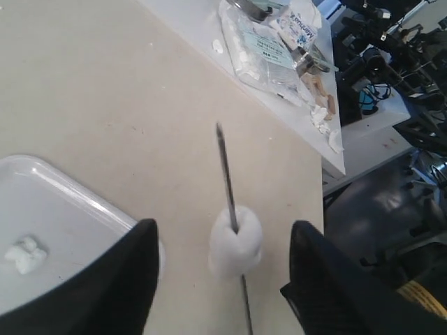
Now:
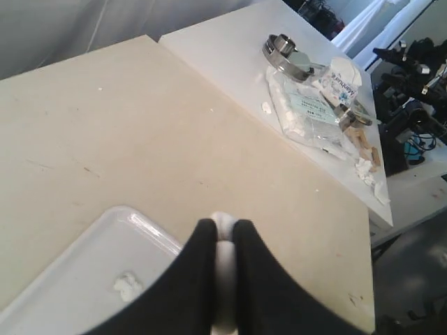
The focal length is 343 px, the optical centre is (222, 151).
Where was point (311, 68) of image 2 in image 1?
[269, 8]
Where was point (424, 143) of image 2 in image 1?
[378, 93]
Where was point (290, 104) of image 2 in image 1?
[245, 43]
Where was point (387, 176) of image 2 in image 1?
[342, 125]
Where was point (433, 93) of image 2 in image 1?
[391, 40]
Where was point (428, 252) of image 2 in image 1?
[374, 198]
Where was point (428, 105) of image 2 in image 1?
[386, 53]
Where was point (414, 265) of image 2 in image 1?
[361, 211]
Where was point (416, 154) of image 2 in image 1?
[370, 104]
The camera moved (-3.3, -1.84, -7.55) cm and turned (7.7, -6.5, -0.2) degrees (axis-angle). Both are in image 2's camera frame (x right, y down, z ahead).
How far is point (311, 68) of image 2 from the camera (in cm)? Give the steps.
Match in image 1: (269, 8)
Lens distortion: small
With the camera's turn undone = (269, 8) rotated by (-7.7, 6.5, 0.2) degrees = (307, 57)
Parallax in y = 57 - 68 = -11 px
Pixels from centre = 57 - 151 = -94 px
Depth = (focal length * move down - pixels from centre * move ahead) / parallax = (343 * (-1.84) - (-94) * (-7.55)) / (-11) = (-631.12 - 709.7) / (-11) = -1340.82 / (-11) = 121.9 cm
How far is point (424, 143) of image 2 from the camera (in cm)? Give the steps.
Match in image 1: (378, 93)
Lens distortion: small
With the camera's turn undone = (378, 93) rotated by (-7.7, 6.5, 0.2) degrees = (425, 138)
Parallax in y = 138 - 143 = -5 px, too small to triangulate
Depth by eye ≈ 153.0 cm
